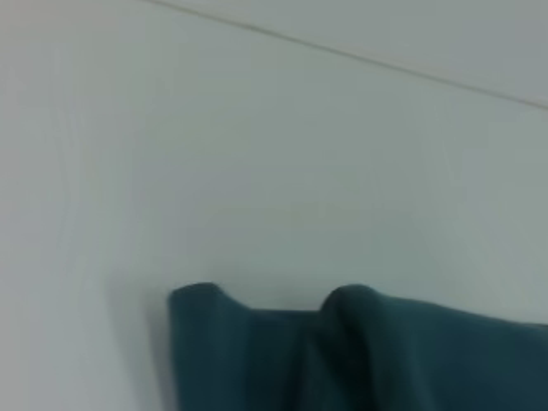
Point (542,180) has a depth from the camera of 15 in.
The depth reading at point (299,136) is 13 in.
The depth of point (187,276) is 10 in.
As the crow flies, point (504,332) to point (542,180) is 4 in.
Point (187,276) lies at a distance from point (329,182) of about 3 in.
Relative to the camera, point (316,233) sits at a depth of 12 in.
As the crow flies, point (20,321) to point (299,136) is 5 in.
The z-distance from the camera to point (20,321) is 9 in.
